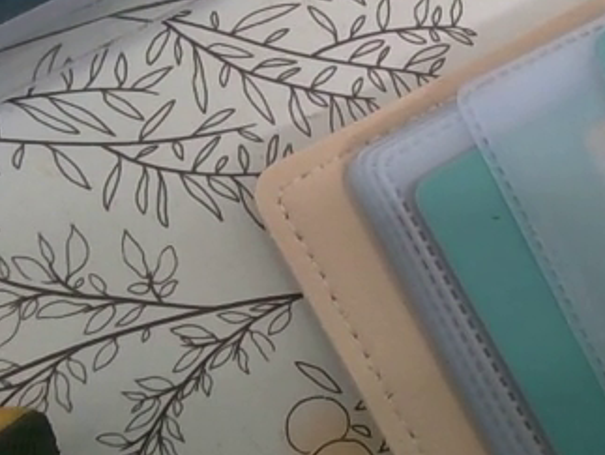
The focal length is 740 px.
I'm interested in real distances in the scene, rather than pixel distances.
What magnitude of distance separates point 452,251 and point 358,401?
2.6 centimetres

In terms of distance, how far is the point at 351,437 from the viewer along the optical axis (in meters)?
0.104

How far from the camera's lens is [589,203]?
94mm

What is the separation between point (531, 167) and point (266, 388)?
0.153 ft

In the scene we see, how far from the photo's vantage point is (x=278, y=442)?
0.104 metres

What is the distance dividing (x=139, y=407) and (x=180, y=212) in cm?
2.7

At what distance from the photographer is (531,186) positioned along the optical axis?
0.094 meters

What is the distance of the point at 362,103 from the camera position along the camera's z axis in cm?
10.5

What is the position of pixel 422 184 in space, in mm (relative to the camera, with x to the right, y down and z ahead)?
(15, -6, 93)

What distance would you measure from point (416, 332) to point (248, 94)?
0.132 ft

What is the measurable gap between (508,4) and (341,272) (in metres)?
0.047

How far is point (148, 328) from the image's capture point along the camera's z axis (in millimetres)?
104

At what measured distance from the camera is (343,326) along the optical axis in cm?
9.9

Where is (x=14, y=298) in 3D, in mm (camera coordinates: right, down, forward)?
(-38, 9, 104)

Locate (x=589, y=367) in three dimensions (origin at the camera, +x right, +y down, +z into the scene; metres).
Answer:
(0.037, 0.018, 0.093)

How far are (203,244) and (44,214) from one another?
2.2 cm

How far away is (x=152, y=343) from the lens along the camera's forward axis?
0.104m

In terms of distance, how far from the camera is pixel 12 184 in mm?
105
